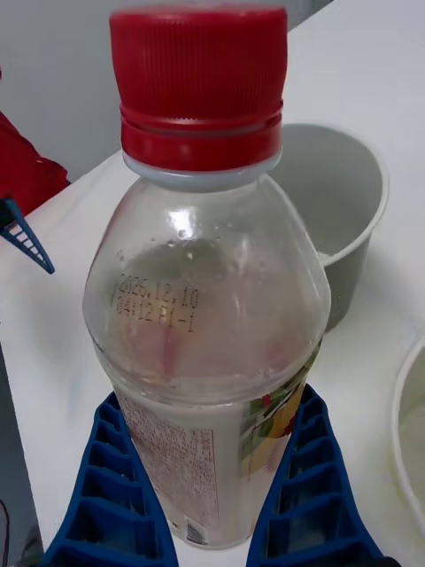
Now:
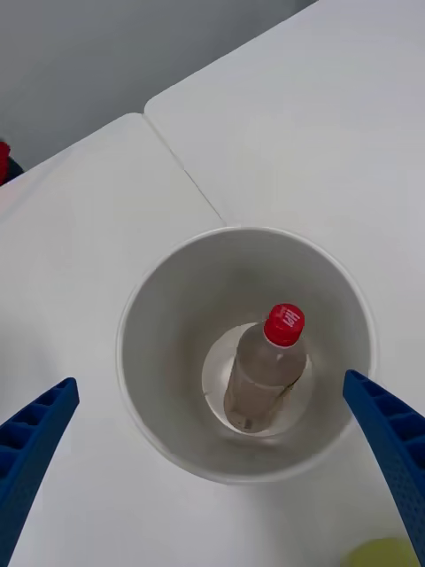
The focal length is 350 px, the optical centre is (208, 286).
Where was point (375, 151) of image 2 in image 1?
[383, 103]
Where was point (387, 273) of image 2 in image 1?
[406, 190]
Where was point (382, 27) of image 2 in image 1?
[376, 15]
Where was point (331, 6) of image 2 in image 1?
[330, 10]
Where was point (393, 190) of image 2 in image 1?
[403, 128]
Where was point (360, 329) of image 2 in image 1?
[374, 170]
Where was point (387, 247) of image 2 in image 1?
[403, 171]
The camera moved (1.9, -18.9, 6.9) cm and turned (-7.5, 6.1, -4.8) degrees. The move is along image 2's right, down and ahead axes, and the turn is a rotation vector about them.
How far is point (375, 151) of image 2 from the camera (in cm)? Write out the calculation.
Same point in image 1: (383, 103)
Lens distortion: small
With the camera's turn undone = (383, 103) rotated by (7.5, -6.1, 4.8) degrees = (367, 66)
Disparity in y = 66 - 151 = -85 px
Pixels from centre = 66 - 286 = -220 px
Depth = (focal length * move down - pixels from centre * move ahead) / disparity = (350 * (-18.9) - (-220) * 6.9) / (-85) = (-6615 - (-1518)) / (-85) = -5097 / (-85) = 60.0 cm
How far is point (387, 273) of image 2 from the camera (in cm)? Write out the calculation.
Same point in image 1: (406, 190)
Lens distortion: small
With the camera's turn undone = (406, 190) rotated by (7.5, -6.1, 4.8) degrees = (375, 161)
Disparity in y = 161 - 273 = -112 px
Pixels from centre = 161 - 286 = -125 px
Depth = (focal length * move down - pixels from centre * move ahead) / disparity = (350 * (-18.9) - (-125) * 6.9) / (-112) = (-6615 - (-862.5)) / (-112) = -5752.5 / (-112) = 51.4 cm
